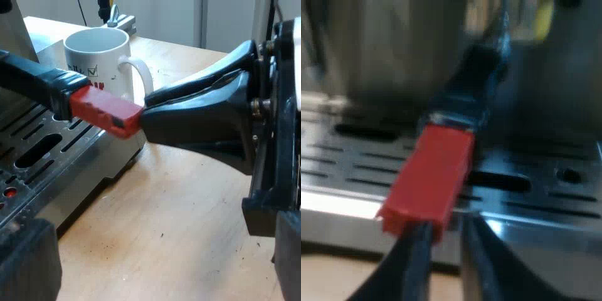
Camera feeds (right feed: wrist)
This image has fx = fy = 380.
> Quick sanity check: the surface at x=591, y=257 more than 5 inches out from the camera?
Yes.
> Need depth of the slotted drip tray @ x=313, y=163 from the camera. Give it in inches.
10.1
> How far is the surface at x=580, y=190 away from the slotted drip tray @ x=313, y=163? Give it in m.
0.180
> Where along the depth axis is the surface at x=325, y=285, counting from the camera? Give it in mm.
229
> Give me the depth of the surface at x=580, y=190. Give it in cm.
26.0
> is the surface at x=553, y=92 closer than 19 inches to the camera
Yes.
